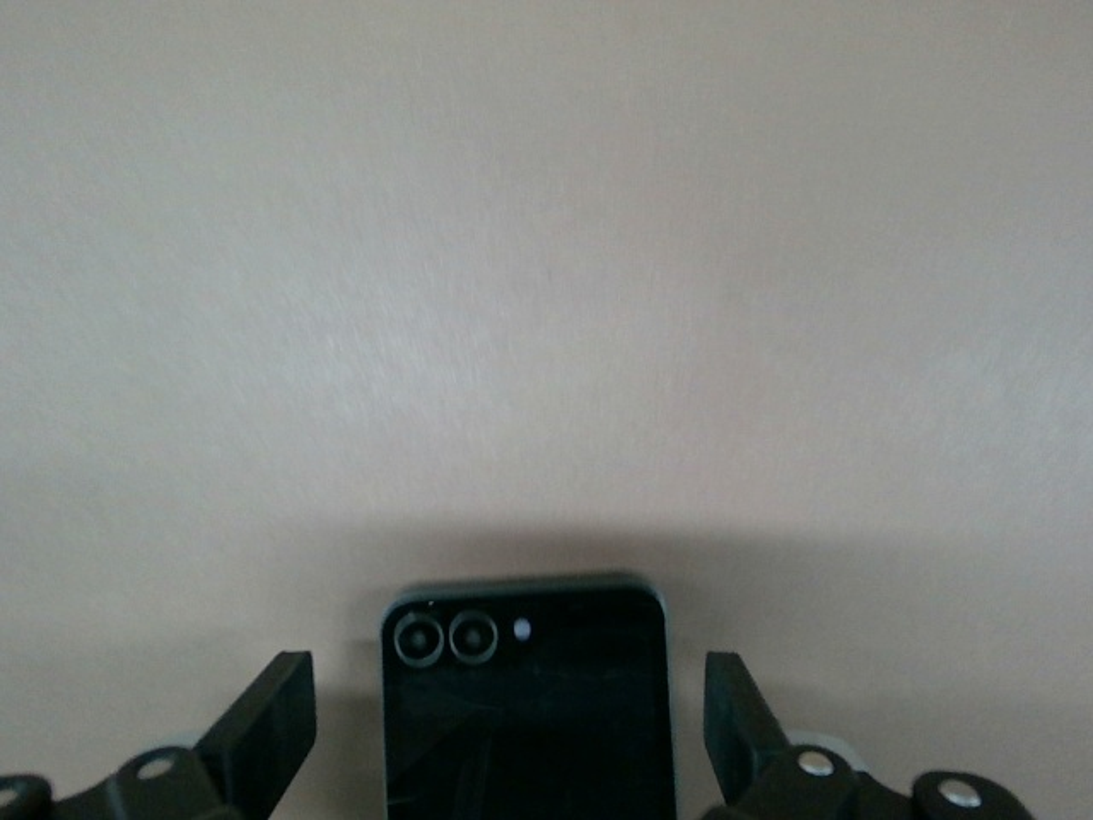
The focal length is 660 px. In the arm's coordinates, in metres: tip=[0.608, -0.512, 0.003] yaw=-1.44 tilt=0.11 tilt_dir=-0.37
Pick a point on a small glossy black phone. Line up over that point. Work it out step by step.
Small glossy black phone: at (525, 699)
Going straight down, the gripper lands at: (510, 667)
Offset right in the picture ≈ 0.003 m
Offset up in the picture ≈ -0.005 m
Picture right, in the arm's axes = (cos(yaw), sin(yaw)) = (cos(-1.44), sin(-1.44)) = (0.130, -0.991)
Picture up, in the arm's axes = (-sin(yaw), cos(yaw)) = (0.991, 0.130)
Move = offset right × picture right + offset up × picture up = 0.003 × (0.130, -0.991) + (-0.005) × (0.991, 0.130) = (-0.005, -0.004) m
New position = tip + move = (0.608, -0.512) + (-0.005, -0.004) = (0.603, -0.516) m
Distance to move = √((-0.005)² + (-0.004)²) = 0.006 m
Lined up to begin with (within 0.02 m)? 0.006 < 0.02, so yes
